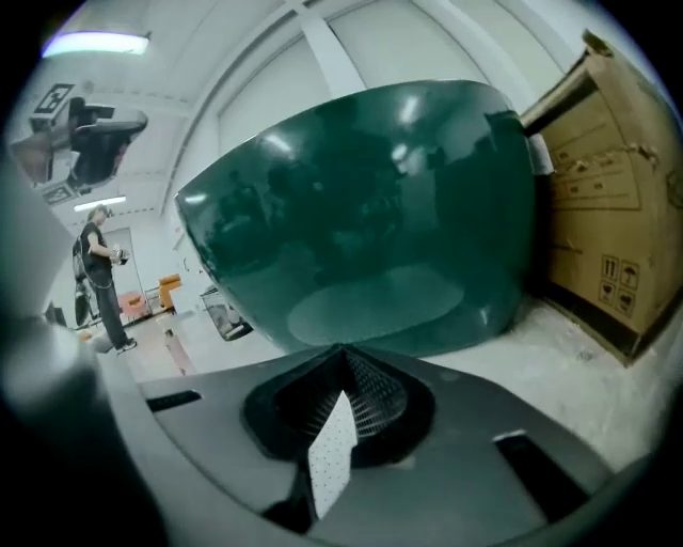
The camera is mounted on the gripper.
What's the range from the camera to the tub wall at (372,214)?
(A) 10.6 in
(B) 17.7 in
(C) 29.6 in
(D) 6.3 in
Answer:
A
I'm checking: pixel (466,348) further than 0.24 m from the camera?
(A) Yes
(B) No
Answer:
A
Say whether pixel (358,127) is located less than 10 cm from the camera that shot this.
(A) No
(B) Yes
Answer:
A
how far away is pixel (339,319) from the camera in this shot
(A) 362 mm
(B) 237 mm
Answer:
A
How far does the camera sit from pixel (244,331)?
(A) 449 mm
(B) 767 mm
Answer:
B
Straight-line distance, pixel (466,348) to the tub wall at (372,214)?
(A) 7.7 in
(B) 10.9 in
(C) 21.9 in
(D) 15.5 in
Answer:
D
